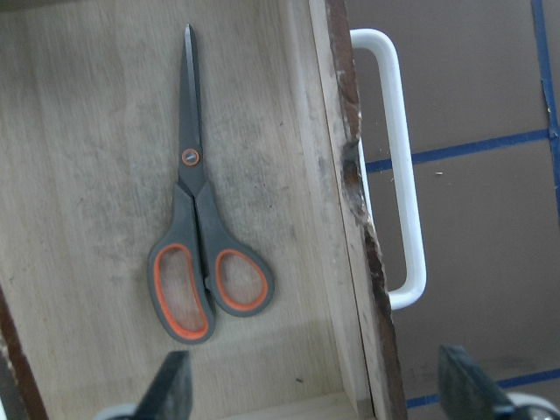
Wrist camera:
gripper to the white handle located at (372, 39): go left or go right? right
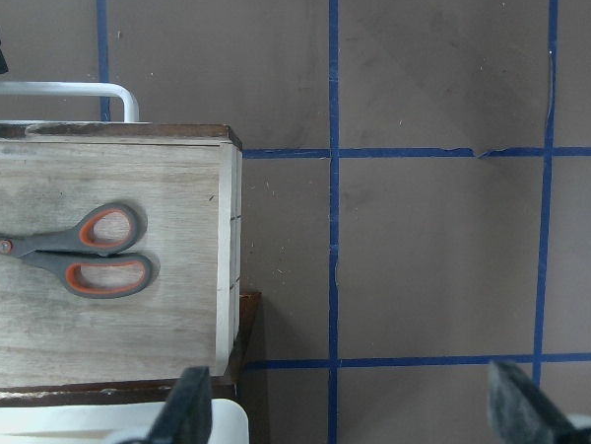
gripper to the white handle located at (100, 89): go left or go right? left
